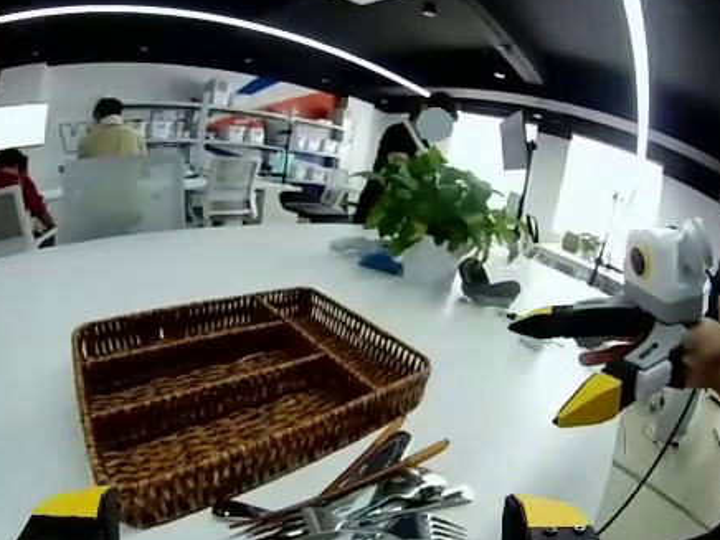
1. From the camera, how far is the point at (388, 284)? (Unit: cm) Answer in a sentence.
That's 79.1 centimeters.
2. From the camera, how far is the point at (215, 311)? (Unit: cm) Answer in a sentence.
That's 43.1 centimeters.
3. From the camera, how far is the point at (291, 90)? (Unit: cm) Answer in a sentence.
That's 457.8 centimeters.
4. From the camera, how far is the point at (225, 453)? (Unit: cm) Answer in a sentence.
That's 20.1 centimeters.
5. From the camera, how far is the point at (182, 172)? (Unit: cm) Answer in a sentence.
That's 106.9 centimeters.
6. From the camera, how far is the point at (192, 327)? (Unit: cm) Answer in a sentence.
That's 41.1 centimeters.
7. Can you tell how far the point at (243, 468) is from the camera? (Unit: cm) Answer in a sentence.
It's roughly 21.4 centimeters from the lens.
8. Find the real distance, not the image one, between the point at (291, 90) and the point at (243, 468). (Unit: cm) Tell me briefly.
Estimated: 526.3 centimeters.
